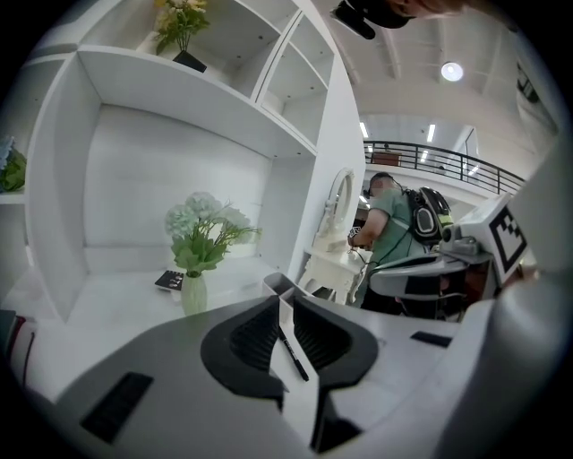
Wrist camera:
Tell me how far into the scene the black pen @ [289, 348] sits, measured from the camera. Answer in centimetres. No need to be exact. Tell me briefly. That's 24cm.
Of the point at [279, 142] and the point at [376, 125], which one is farther from the camera? Tell me briefly. That's the point at [376, 125].
How far does the camera sit from the point at [390, 160]? Answer in centimetres. No need to be exact. Tell me briefly. It's roughly 317cm from the lens.
Please report the distance between the lens and the point at [328, 200]. Answer in centimetres. No need to be exact. Tell me briefly. About 117cm.
What's the depth of the point at [359, 161] in this frame? Answer in centimetres. No need to be exact. Tell me briefly. Its depth is about 168cm.
Where along the depth axis is the point at [264, 194], counting from the camera? Answer in centimetres. No need to be exact. Tell me briefly. Close to 65cm.
